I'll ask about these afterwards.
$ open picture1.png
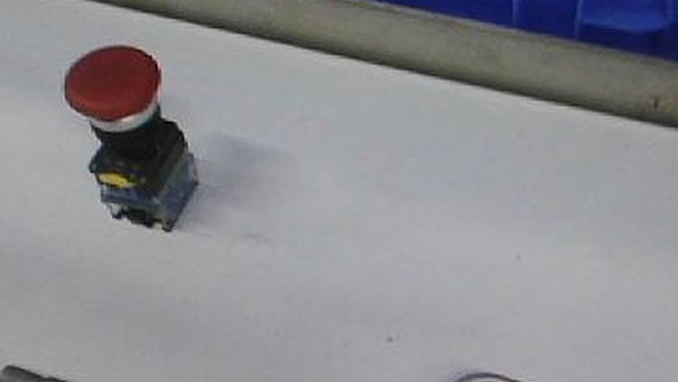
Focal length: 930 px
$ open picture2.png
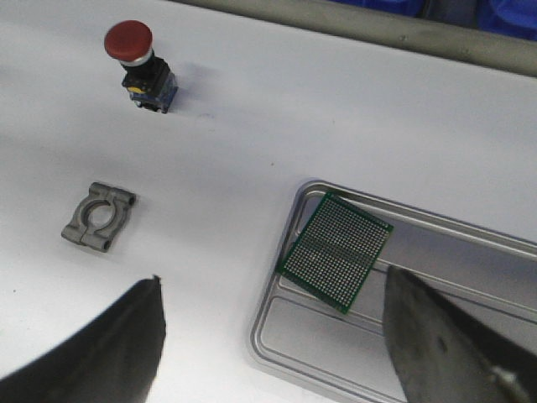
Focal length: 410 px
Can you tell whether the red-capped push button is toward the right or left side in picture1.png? Left
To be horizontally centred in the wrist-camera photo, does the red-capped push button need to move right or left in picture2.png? Right
